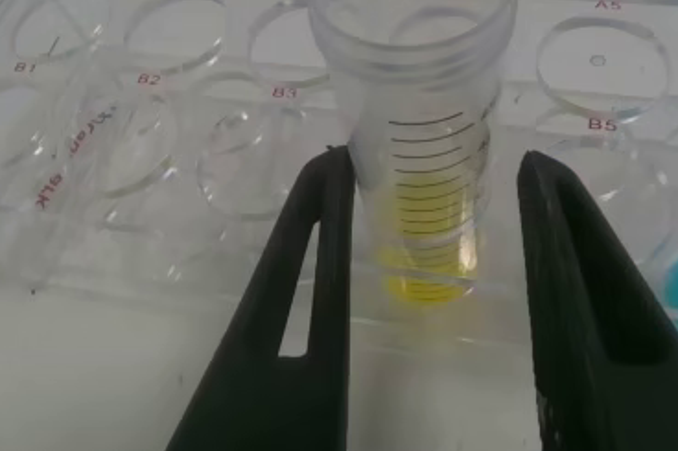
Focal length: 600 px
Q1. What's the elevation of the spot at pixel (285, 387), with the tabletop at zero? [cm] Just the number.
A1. 10.2

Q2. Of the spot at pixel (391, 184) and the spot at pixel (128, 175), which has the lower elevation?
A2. spot at pixel (128, 175)

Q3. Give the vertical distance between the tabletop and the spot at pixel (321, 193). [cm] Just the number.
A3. 7.9

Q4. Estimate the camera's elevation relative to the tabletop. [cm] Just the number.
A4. 17.9

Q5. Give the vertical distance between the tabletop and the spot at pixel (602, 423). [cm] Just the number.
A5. 10.3

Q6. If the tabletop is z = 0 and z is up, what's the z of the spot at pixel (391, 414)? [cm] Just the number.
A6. 0.0

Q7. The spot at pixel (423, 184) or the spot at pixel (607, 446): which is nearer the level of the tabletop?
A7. spot at pixel (423, 184)

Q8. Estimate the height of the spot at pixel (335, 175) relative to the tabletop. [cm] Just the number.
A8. 7.8

